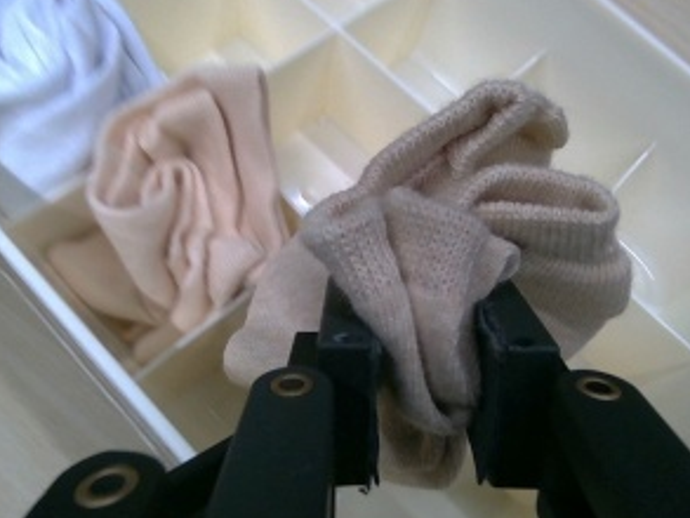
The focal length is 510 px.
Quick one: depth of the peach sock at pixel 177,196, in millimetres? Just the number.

149

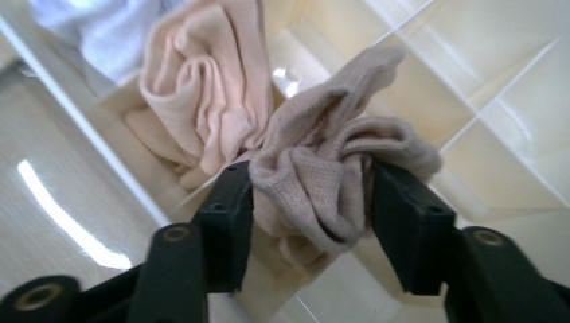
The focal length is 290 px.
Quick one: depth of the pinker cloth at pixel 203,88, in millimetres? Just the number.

122

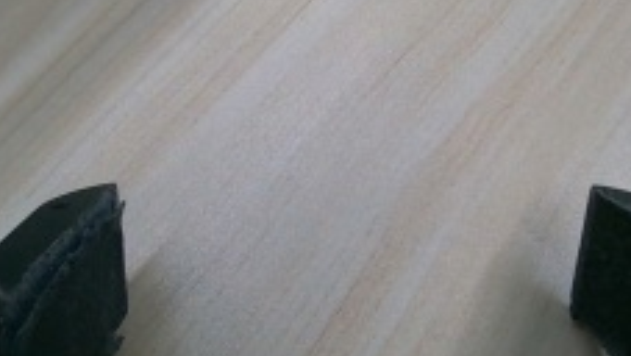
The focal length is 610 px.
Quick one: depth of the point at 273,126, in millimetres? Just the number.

124

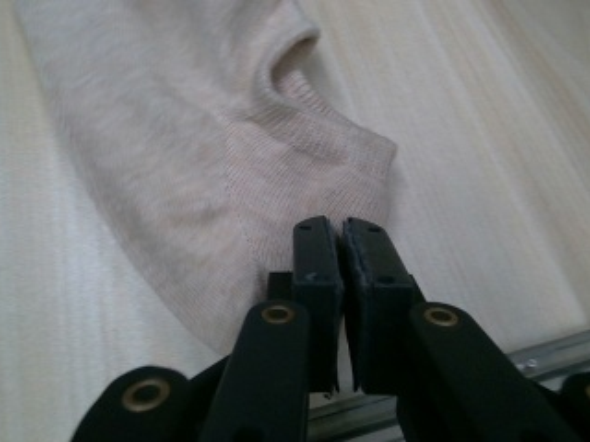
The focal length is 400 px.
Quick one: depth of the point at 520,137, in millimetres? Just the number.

132

